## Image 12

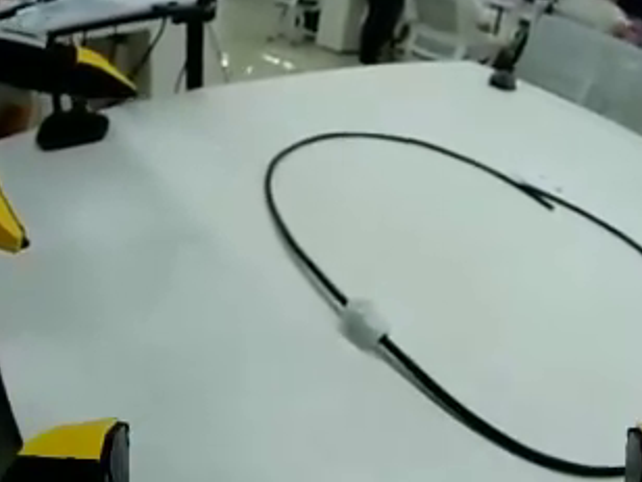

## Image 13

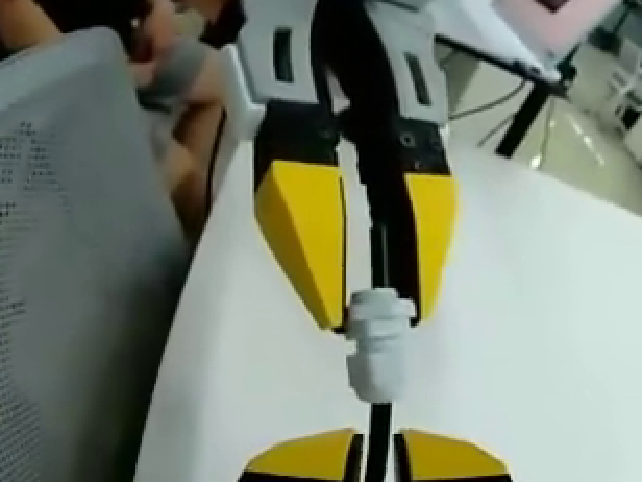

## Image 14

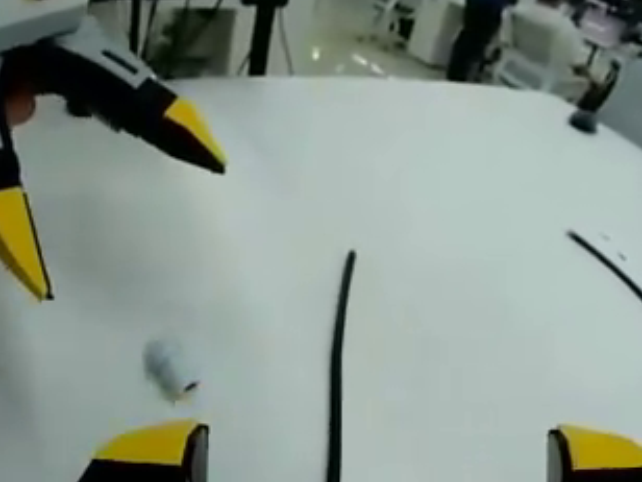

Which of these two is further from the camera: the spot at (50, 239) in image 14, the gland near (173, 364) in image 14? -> The spot at (50, 239) in image 14
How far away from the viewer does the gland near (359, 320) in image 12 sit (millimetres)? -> 290 millimeters
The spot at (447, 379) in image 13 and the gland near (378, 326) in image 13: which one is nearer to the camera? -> The gland near (378, 326) in image 13
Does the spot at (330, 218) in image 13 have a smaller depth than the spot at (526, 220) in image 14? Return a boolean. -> True
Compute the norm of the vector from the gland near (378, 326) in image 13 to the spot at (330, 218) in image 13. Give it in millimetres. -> 34 millimeters
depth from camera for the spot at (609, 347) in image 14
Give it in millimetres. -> 305 millimeters
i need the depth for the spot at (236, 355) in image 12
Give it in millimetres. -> 270 millimeters
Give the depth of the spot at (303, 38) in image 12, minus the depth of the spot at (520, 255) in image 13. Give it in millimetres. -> 3820 millimeters
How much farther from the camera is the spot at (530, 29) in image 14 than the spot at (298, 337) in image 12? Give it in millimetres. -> 2037 millimeters
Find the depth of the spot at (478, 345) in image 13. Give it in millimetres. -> 345 millimeters
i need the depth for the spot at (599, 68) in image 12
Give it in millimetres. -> 1000 millimeters
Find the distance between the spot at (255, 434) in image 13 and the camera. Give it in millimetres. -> 246 millimeters
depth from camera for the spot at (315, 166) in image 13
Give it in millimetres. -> 131 millimeters
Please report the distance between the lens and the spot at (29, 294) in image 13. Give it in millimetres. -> 192 millimeters
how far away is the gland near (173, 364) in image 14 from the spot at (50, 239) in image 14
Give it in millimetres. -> 151 millimeters
